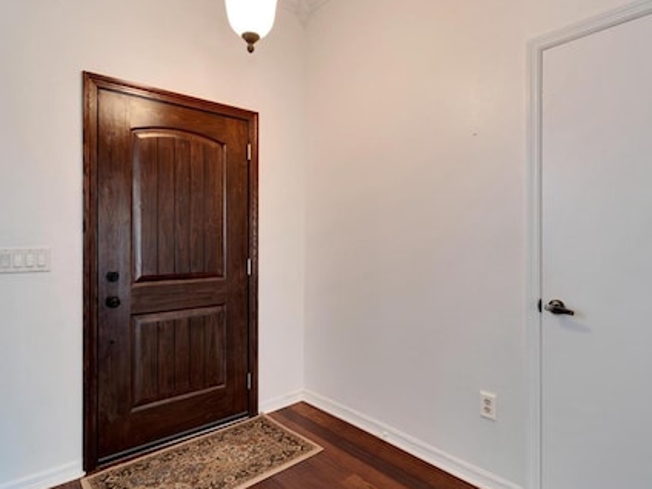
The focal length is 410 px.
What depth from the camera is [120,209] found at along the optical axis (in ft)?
7.59

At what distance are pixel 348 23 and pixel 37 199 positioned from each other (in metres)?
2.16

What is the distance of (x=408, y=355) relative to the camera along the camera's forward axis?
2.43m

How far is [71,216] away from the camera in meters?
2.17

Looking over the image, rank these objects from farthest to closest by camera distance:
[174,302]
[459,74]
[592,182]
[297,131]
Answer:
1. [297,131]
2. [174,302]
3. [459,74]
4. [592,182]

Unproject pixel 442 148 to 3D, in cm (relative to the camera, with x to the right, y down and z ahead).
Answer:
(63, -53, 220)

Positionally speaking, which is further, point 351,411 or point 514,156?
point 351,411

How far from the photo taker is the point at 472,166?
6.78 feet

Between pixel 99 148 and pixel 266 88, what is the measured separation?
4.03 ft

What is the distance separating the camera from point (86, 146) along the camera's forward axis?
2.18 metres

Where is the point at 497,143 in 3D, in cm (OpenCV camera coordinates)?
(84, -49, 197)

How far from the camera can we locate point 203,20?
260 cm

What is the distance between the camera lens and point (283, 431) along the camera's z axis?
2680 mm

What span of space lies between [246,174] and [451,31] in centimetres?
155

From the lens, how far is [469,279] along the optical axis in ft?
6.90

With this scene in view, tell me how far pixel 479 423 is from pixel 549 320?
0.66 meters

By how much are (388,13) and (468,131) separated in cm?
99

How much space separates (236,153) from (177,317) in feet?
3.71

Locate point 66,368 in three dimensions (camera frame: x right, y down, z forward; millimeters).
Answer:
(-1353, 642, 2186)

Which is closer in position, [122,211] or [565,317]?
[565,317]

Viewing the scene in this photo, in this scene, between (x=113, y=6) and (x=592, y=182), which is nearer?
(x=592, y=182)

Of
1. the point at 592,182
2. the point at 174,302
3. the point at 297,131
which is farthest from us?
the point at 297,131

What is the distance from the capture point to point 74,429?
2209 millimetres
